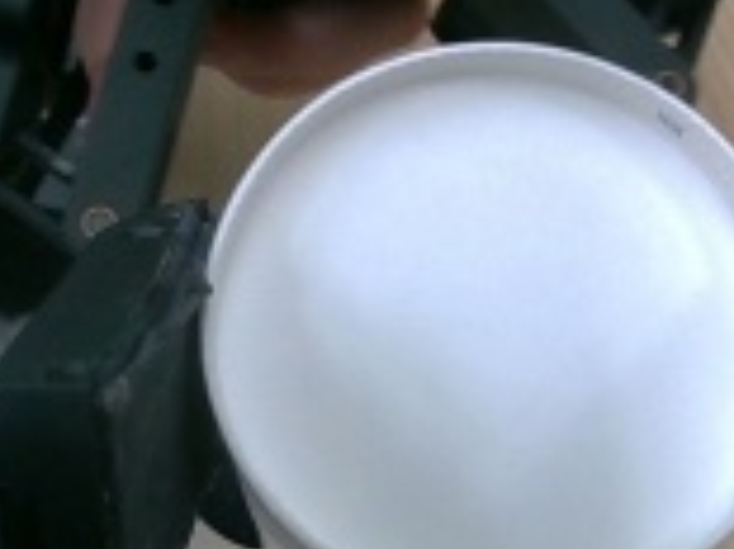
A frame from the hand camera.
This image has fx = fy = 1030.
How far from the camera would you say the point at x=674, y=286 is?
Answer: The camera is 8.8 cm from the point at x=674, y=286.
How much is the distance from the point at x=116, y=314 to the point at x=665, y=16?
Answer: Best guess: 12.0 cm.
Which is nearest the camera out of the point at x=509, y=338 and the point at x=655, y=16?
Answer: The point at x=509, y=338 is closest.
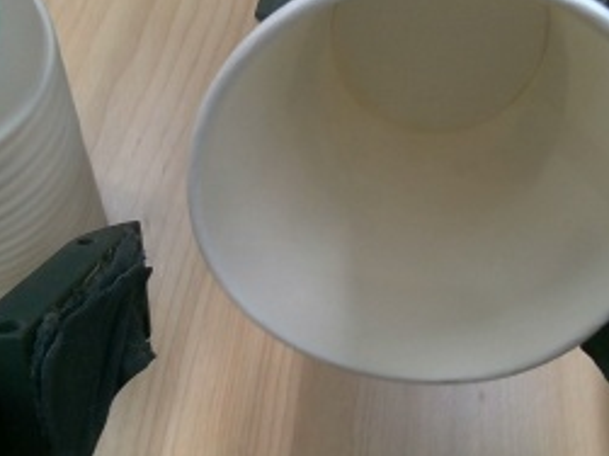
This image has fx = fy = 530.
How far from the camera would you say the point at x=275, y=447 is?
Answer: The camera is 18.5 cm from the point at x=275, y=447.
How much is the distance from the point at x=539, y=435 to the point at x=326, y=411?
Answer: Best guess: 8.8 cm.
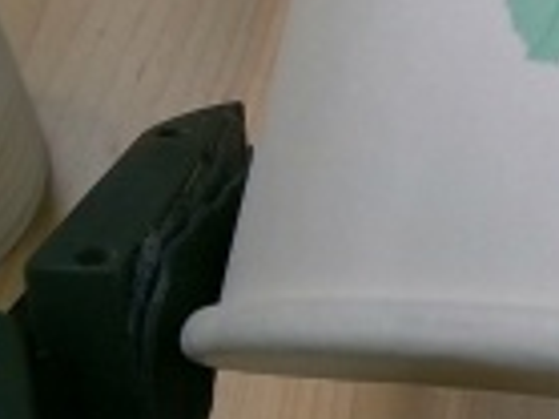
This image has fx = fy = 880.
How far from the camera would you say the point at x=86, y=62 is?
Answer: The camera is 25.0 cm from the point at x=86, y=62.
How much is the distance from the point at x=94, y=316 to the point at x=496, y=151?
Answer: Best guess: 3.4 cm.
